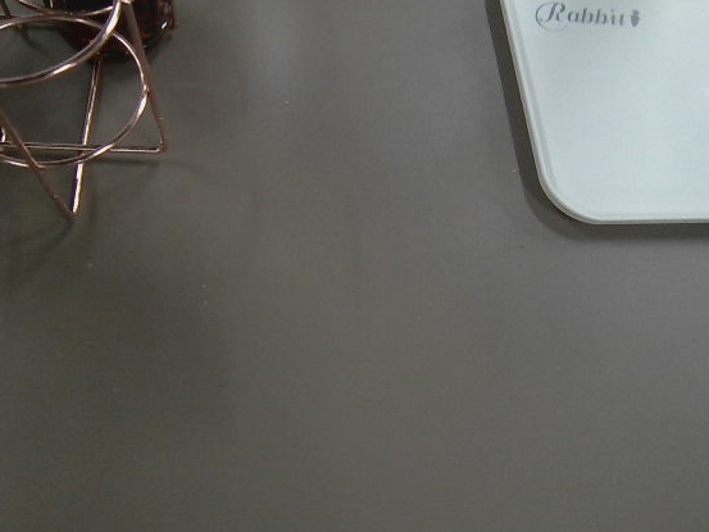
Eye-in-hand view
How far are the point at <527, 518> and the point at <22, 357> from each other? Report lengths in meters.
0.264m
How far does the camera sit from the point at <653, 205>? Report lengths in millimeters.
380mm
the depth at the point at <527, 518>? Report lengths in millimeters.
304mm
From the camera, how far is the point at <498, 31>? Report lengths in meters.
0.417m
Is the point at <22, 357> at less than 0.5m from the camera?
yes
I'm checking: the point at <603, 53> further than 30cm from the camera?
yes
